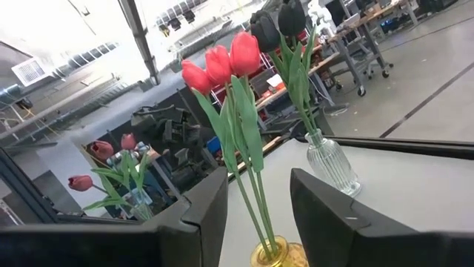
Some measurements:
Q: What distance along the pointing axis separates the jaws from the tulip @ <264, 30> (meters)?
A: Roughly 0.245 meters
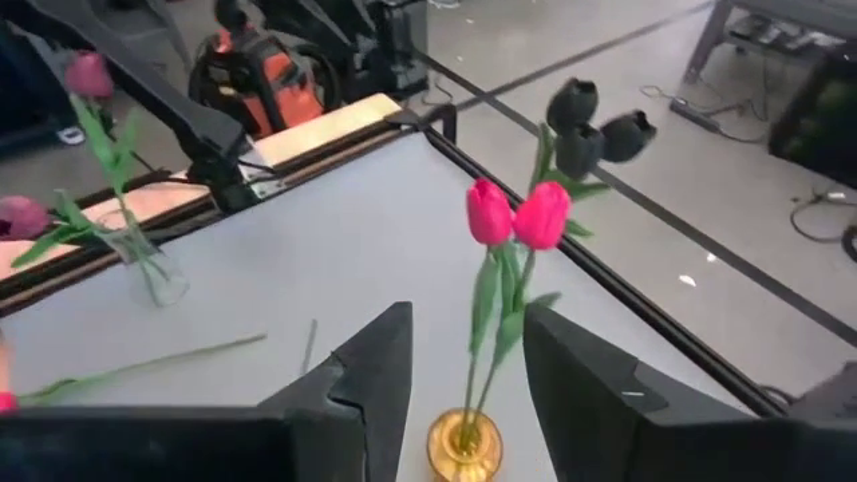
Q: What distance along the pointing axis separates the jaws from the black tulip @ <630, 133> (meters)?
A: Roughly 0.245 meters
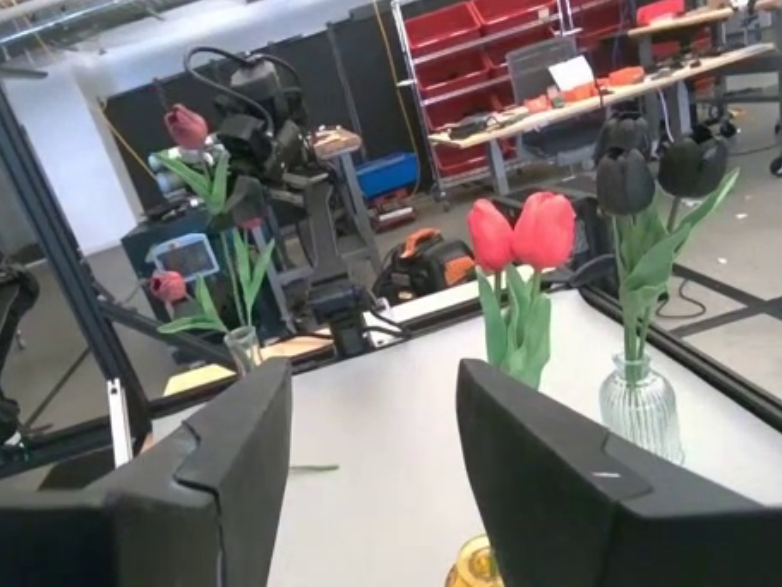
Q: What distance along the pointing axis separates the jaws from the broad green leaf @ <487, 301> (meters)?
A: Roughly 0.239 meters
